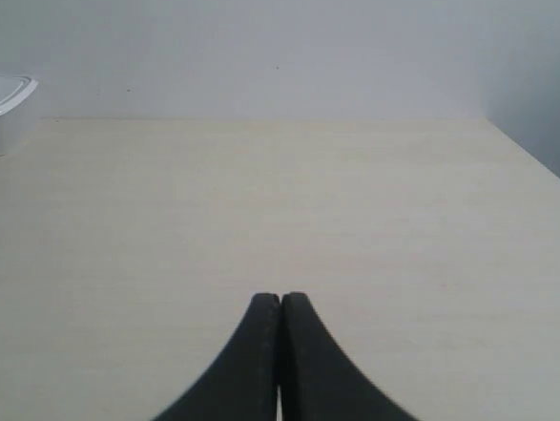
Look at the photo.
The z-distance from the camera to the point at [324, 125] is 69 centimetres.
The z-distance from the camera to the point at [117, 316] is 36 centimetres.
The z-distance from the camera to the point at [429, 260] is 44 centimetres.
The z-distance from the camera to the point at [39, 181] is 53 centimetres.
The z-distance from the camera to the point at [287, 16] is 62 centimetres.
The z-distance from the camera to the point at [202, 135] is 65 centimetres.
